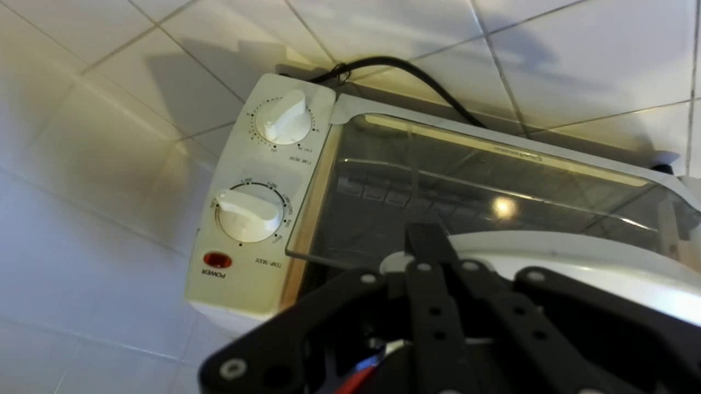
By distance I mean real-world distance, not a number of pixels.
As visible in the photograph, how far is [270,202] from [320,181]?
0.123ft

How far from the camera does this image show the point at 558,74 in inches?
11.06

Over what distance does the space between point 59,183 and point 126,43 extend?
143 millimetres

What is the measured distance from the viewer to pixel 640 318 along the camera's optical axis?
3.95 inches

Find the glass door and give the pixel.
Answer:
(520, 163)

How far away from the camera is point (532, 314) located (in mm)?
95

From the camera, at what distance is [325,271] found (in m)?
0.26

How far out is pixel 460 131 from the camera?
305mm

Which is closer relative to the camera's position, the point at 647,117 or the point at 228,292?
the point at 228,292

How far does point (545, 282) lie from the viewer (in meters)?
0.12

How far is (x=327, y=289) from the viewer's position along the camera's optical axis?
0.11 metres

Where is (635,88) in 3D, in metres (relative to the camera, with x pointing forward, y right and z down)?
(0.279, 0.196, -0.077)

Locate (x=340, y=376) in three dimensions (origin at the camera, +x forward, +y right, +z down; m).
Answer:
(0.110, -0.004, 0.049)

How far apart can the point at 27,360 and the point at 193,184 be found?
0.748 feet

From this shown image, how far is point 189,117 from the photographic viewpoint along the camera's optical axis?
16.24 inches

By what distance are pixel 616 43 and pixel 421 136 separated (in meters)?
0.14

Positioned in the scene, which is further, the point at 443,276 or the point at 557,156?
the point at 557,156

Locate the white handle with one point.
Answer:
[548,255]

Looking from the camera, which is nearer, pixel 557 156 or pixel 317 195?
pixel 317 195
